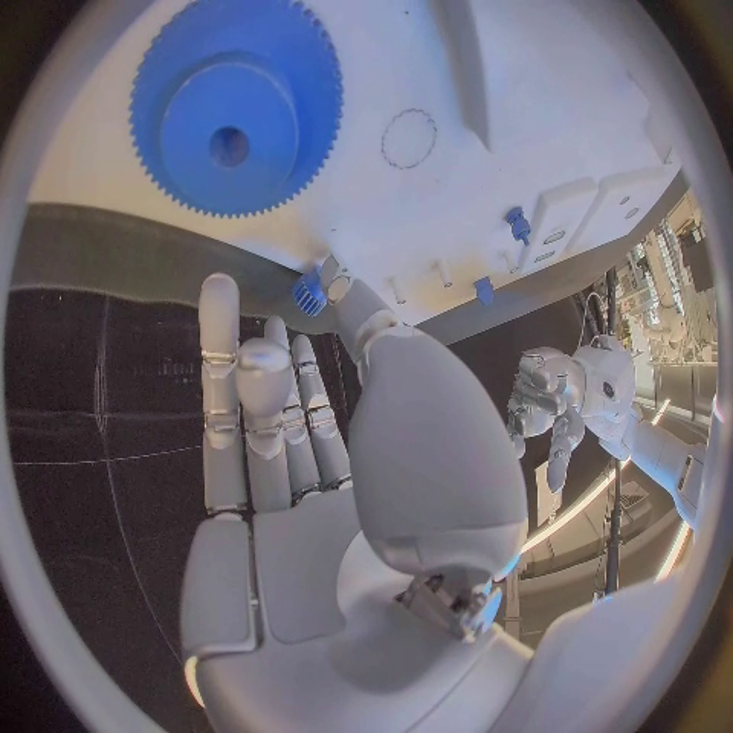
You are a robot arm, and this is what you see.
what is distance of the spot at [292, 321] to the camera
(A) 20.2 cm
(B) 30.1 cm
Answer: (A)
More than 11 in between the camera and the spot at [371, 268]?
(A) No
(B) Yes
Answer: (A)
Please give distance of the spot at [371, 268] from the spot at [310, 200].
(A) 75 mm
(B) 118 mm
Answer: (A)
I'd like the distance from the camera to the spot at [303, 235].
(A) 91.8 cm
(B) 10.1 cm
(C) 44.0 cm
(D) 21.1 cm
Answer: (B)
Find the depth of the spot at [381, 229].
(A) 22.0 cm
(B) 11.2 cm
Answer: (B)
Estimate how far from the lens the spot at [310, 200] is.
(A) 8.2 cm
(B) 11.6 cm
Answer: (A)
